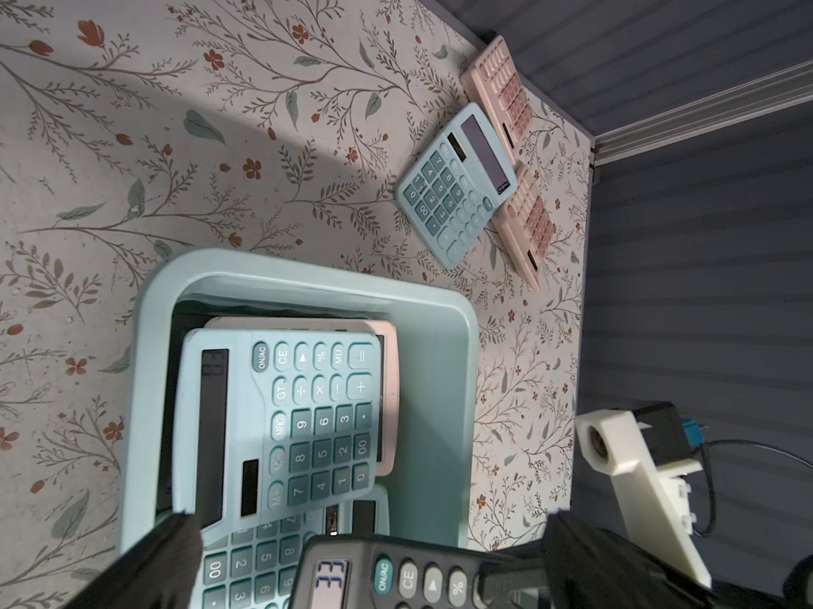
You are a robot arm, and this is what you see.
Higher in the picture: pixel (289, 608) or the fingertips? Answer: The fingertips
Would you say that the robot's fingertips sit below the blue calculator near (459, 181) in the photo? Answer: Yes
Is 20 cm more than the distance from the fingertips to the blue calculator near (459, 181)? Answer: No
